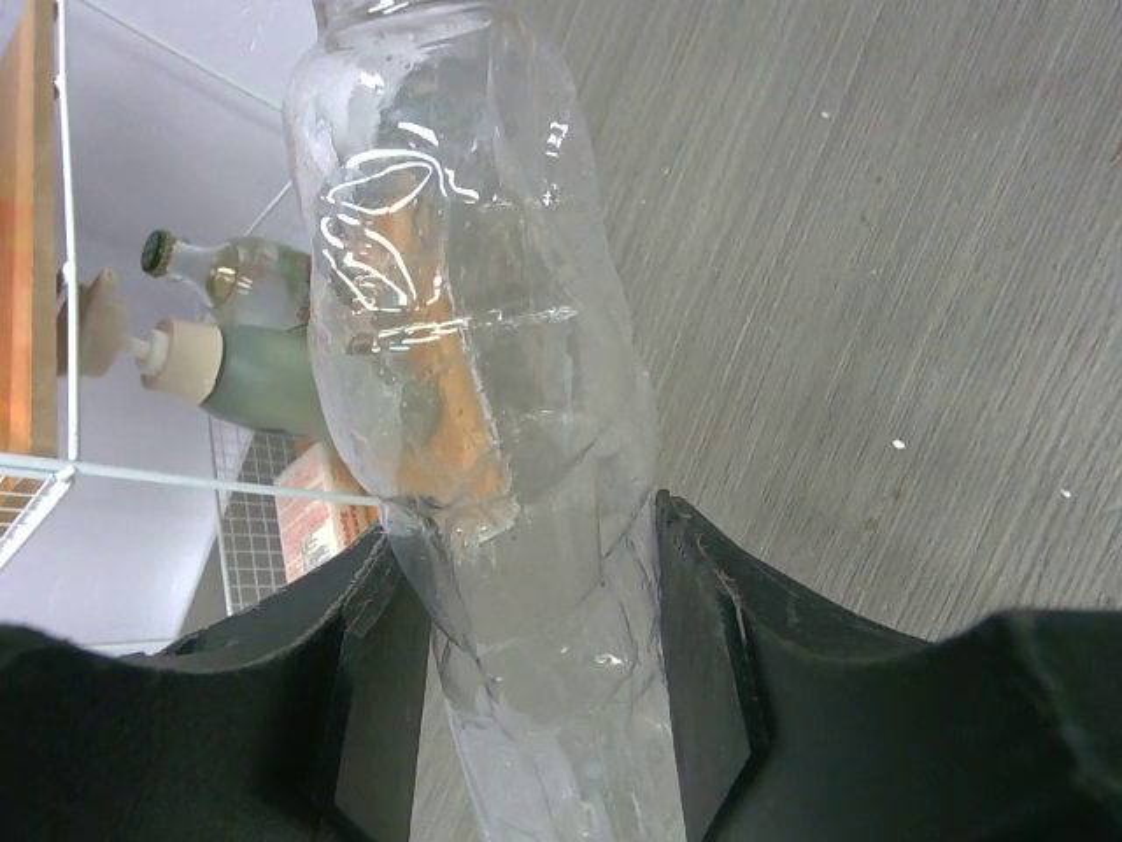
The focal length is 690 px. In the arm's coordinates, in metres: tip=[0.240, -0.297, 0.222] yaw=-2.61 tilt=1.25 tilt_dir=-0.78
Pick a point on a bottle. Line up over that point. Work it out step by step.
Bottle: at (472, 437)
Spot straight below the gripper: (835, 566)
Error right in the image ≈ 0.025 m, after correcting for the viewing angle (in raw pixels, the point is left of the landing spot)
Error up in the image ≈ 0.001 m
Image right, in the arm's axes = (cos(yaw), sin(yaw)) = (cos(-2.61), sin(-2.61)) = (-0.862, -0.507)
Image up, in the arm's axes = (-sin(yaw), cos(yaw)) = (0.507, -0.862)
Move = error right × image right + error up × image up = 0.025 × (-0.862, -0.507) + 0.001 × (0.507, -0.862) = (-0.021, -0.014) m
New position = tip + move = (0.240, -0.297) + (-0.021, -0.014) = (0.219, -0.311) m
Distance to move = √((-0.021)² + (-0.014)²) = 0.025 m
Already lined up (within 0.02 m)? 0.025 ≥ 0.02, so no
